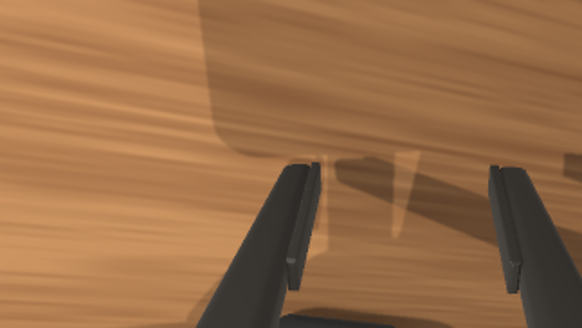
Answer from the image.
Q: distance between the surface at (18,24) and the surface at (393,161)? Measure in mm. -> Straight line: 86 millimeters.
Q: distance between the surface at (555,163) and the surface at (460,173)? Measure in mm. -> Straight line: 28 millimeters.
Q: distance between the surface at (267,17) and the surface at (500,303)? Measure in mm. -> Straight line: 119 millimeters.
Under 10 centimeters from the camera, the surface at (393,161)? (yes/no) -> no
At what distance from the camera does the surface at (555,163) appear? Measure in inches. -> It's about 6.7 inches away.
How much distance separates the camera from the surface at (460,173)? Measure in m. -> Close to 0.167 meters.
